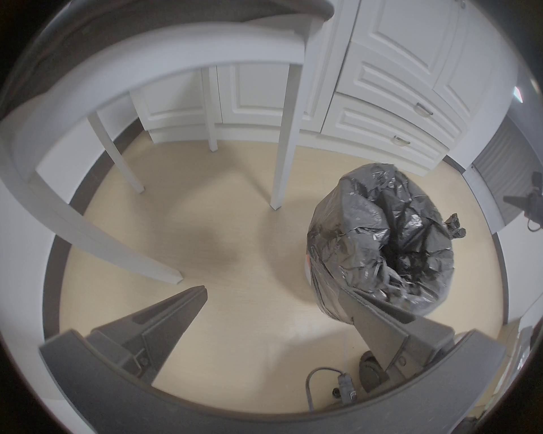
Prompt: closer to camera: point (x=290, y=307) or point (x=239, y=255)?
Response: point (x=290, y=307)

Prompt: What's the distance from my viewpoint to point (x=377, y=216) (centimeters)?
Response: 16.0 centimetres

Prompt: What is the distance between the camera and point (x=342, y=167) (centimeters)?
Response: 57.1 centimetres

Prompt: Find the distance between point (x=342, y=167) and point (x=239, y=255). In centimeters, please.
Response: 53.9 centimetres

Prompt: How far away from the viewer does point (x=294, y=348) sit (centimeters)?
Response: 25.5 centimetres

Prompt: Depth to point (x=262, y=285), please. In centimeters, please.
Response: 32.3 centimetres

